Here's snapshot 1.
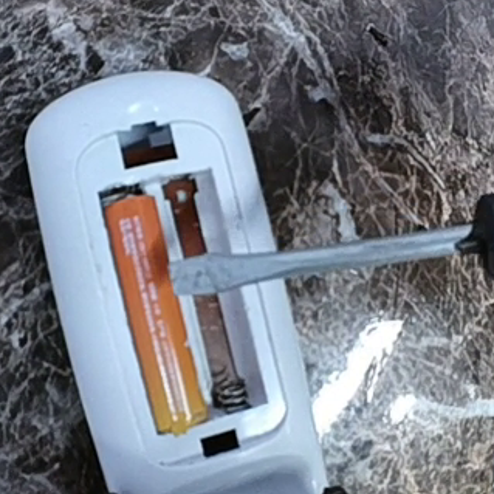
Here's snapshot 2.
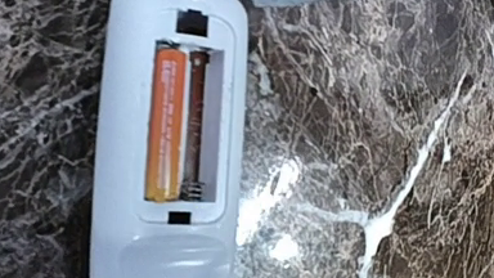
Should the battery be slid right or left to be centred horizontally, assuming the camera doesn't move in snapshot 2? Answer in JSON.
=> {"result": "right"}
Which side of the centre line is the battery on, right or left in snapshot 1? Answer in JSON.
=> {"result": "left"}
